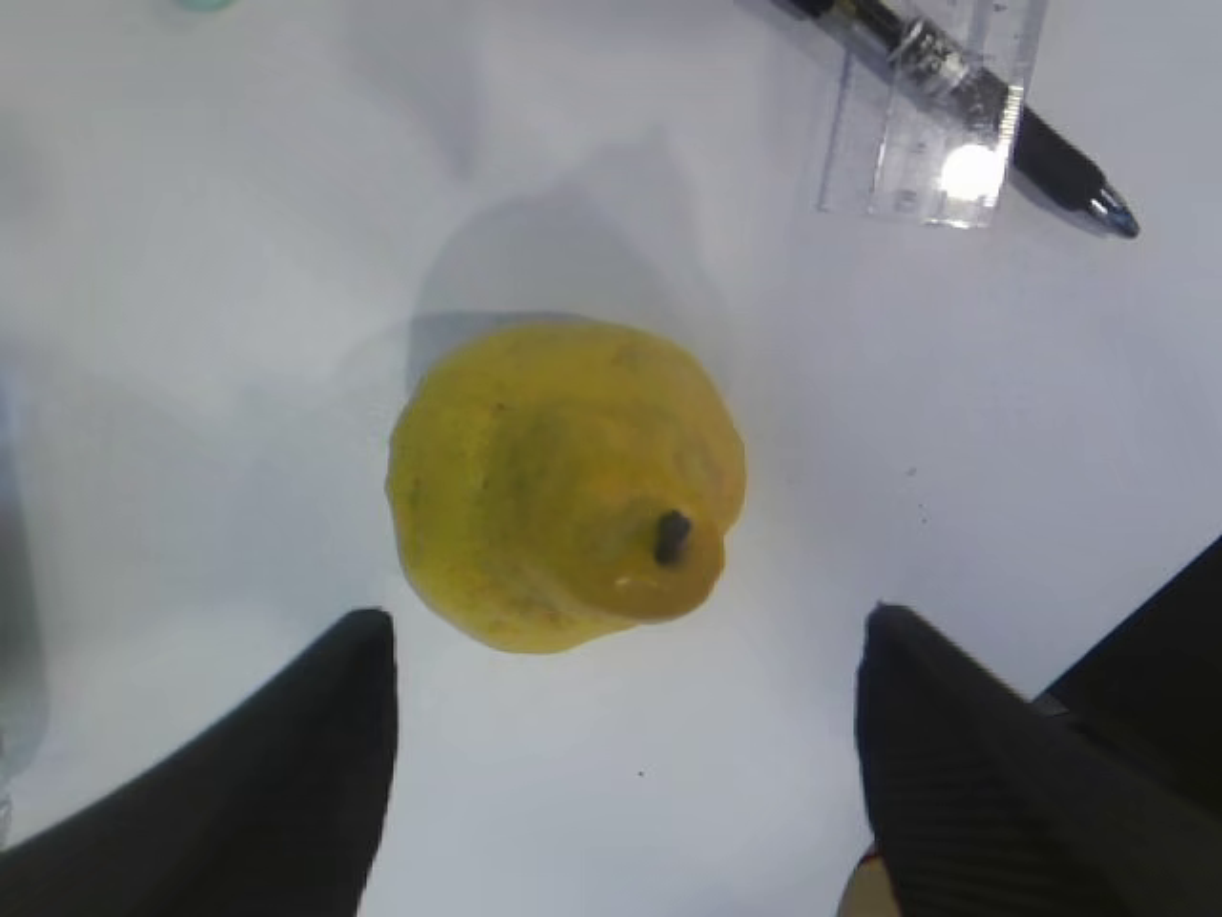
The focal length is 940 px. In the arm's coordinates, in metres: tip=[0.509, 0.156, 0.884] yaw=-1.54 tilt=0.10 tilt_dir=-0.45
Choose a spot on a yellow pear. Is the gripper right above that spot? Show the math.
Yellow pear: at (566, 486)
Spot straight below the gripper: (620, 588)
Offset right in the picture ≈ -0.008 m
Offset up in the picture ≈ 0.013 m
Picture right, in the arm's axes = (cos(yaw), sin(yaw)) = (cos(-1.54), sin(-1.54)) = (0.031, -1.000)
Picture up, in the arm's axes = (-sin(yaw), cos(yaw)) = (1.000, 0.031)
Move = offset right * picture right + offset up * picture up = -0.008 * (0.031, -1.000) + 0.013 * (1.000, 0.031) = (0.013, 0.008) m
Target = tip + move = (0.509, 0.156) + (0.013, 0.008) = (0.522, 0.164) m
Length of the move = sqrt(0.013^2 + 0.008^2) = 0.015 m
Lined up (within 0.02 m)? 0.015 < 0.02, so yes
